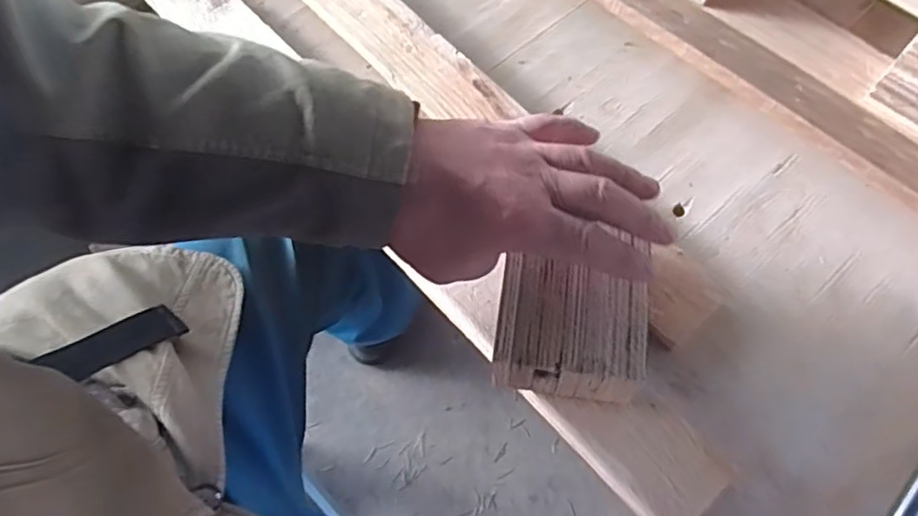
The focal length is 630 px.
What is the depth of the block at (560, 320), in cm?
40.4
